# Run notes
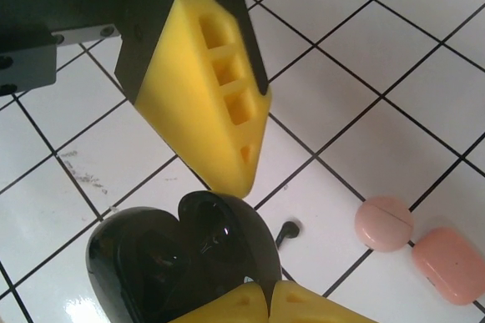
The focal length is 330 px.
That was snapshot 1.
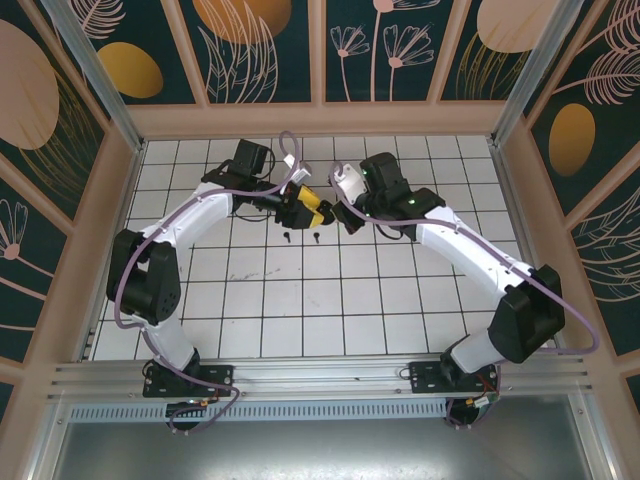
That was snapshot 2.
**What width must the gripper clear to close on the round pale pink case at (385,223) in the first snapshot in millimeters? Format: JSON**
{"result_mm": 49}

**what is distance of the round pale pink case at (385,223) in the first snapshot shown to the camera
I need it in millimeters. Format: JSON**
{"result_mm": 281}

